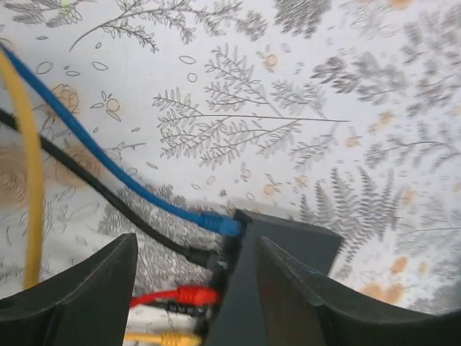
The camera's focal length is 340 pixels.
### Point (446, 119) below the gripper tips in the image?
No.

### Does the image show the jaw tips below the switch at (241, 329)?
No.

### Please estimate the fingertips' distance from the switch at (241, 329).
Close to 156 mm.

